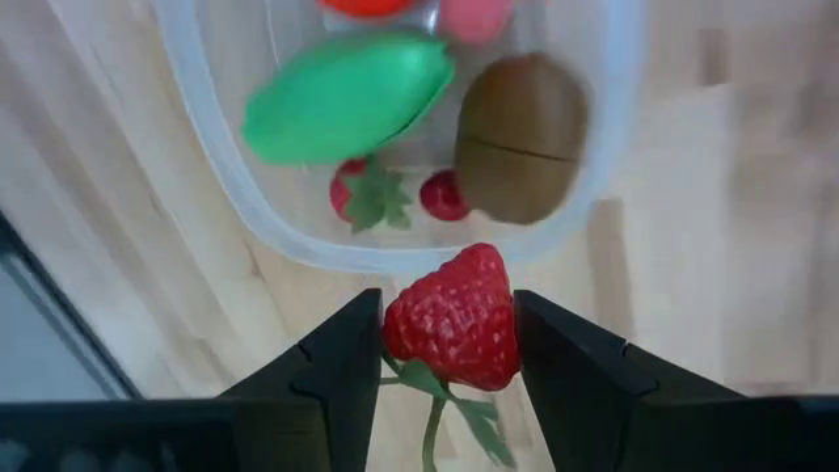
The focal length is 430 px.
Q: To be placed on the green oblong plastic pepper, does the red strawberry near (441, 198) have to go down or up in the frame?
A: up
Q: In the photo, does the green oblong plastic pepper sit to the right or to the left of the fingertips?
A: left
